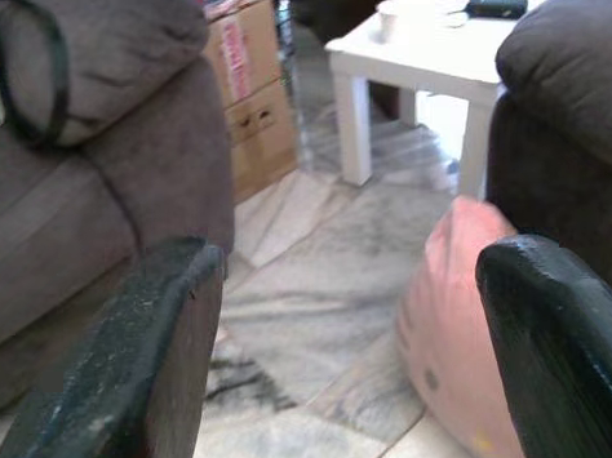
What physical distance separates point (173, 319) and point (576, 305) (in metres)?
0.053

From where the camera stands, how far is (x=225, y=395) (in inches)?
33.76

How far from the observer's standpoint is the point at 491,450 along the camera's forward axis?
2.322 ft

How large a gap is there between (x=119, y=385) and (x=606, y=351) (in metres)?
0.056

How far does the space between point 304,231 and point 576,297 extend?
102.4cm

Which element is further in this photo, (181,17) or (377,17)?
(377,17)

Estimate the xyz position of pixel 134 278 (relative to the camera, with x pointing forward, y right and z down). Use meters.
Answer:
(0.077, -0.025, 0.007)

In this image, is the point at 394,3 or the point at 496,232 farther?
the point at 394,3

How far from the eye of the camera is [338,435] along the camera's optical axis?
79.1 centimetres

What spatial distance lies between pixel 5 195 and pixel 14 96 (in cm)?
12.7

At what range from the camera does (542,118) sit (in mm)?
549

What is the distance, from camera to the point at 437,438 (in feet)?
2.552

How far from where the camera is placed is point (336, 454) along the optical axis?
772 mm

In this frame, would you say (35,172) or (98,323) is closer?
(98,323)

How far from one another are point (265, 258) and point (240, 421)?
1.089 ft

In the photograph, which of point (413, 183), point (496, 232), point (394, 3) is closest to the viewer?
point (496, 232)

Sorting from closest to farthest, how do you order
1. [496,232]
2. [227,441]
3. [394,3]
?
[496,232] → [227,441] → [394,3]

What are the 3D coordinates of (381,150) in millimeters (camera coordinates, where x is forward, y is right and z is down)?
(1254, 181, -188)

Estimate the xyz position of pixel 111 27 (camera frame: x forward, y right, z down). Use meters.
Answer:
(0.642, -0.236, -0.245)

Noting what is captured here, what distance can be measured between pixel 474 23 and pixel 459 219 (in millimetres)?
493

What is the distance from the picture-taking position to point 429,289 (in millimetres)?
703

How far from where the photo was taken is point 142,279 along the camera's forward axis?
0.077 metres

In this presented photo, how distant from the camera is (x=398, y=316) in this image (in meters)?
0.838
